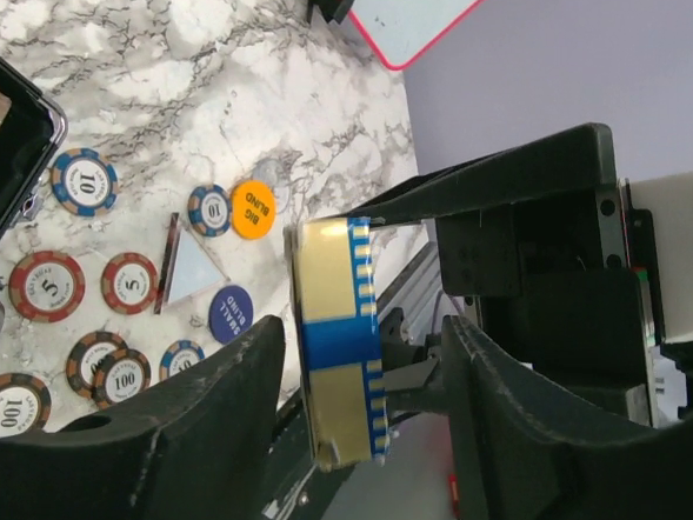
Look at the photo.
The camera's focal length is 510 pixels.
Where along the depth axis is the spot at (171, 502), counting from the camera? Roughly is fine. Answer: Estimated at 7 centimetres.
Please verify whether the lens is less than 30 centimetres from the spot at (538, 55). Answer: no
Order the spot at (547, 341) and the spot at (453, 331) by distance to the camera: which is closest? Answer: The closer one is the spot at (453, 331).
Identify whichever of the spot at (428, 287) and the spot at (505, 281) lies farther from the camera. Answer: The spot at (428, 287) lies farther out.
How far away from the viewer does the spot at (34, 201) sit? Roughly is fine. Answer: About 29 centimetres from the camera.
